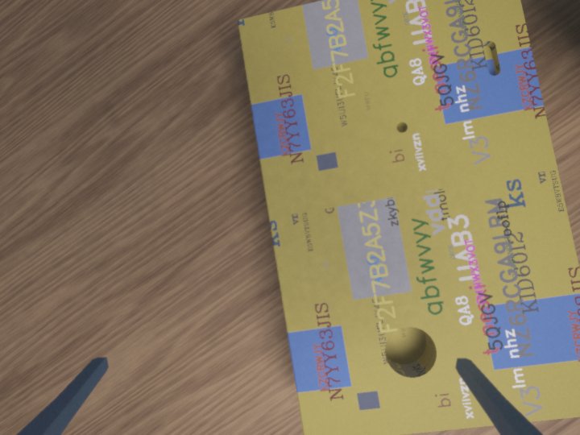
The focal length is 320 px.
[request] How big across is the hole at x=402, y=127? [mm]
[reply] 4 millimeters
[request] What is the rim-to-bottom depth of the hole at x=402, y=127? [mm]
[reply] 5 millimeters
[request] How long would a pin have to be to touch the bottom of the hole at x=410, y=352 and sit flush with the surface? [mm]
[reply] 13 millimeters
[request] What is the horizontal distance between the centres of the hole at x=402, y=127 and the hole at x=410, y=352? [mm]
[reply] 92 millimeters
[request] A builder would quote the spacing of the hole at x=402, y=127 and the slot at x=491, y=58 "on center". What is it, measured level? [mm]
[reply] 45 millimeters
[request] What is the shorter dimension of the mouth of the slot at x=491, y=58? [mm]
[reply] 5 millimeters
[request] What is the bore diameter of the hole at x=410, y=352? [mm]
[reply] 20 millimeters
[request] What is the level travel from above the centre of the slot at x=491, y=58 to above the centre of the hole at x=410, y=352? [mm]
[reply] 124 millimeters
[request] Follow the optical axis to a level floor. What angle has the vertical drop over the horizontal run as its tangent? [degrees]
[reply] 83 degrees
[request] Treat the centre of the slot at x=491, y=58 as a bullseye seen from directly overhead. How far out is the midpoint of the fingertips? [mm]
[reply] 137 millimeters
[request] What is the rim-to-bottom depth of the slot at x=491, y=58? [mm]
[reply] 4 millimeters
